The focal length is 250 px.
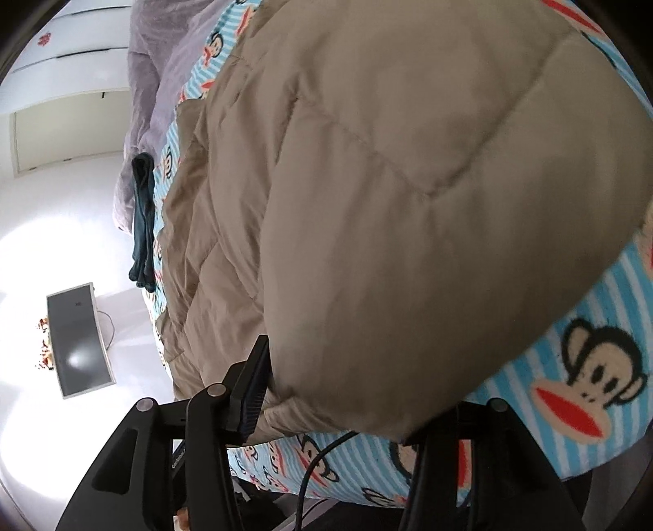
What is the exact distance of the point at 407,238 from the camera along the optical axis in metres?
0.060

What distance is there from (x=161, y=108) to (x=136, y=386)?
149.0cm

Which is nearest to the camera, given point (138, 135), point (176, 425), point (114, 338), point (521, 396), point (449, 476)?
point (449, 476)

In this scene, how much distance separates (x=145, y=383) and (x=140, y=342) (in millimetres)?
276

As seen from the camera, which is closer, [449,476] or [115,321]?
[449,476]

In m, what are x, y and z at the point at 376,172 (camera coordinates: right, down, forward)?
(0.015, -0.029, 0.063)

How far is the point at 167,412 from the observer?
0.225ft

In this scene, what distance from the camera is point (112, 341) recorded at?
1.155 m

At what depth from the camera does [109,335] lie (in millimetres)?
1158

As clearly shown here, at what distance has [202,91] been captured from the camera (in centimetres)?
25.2

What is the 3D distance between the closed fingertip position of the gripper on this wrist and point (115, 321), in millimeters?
1761

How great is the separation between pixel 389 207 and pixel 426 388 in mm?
54

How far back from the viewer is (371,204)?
6.5 centimetres

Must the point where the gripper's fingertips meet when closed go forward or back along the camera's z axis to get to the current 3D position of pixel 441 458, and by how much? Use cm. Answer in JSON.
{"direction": "back", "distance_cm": 8.0}

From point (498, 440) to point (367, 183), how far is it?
0.088 meters

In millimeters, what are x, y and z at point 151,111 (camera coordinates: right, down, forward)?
(-531, -521, 521)

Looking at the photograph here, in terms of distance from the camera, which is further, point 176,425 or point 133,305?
point 133,305

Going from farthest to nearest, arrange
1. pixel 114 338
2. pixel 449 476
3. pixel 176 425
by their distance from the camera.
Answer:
pixel 114 338, pixel 176 425, pixel 449 476

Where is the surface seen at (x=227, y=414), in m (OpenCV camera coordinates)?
(-0.031, 0.045, 0.070)

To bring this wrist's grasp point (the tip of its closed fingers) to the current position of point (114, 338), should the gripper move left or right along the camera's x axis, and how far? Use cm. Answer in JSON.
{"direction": "left", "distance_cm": 132.5}

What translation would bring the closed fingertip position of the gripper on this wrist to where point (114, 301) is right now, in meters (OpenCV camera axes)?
(-1.405, 0.126, 1.156)

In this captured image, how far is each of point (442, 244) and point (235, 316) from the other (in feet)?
0.566

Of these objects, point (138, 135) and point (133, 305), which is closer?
point (138, 135)

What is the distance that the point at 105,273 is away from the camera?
4.291ft

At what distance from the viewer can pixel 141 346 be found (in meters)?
1.289

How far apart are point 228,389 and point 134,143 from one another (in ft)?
3.065

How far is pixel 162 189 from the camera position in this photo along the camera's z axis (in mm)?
423
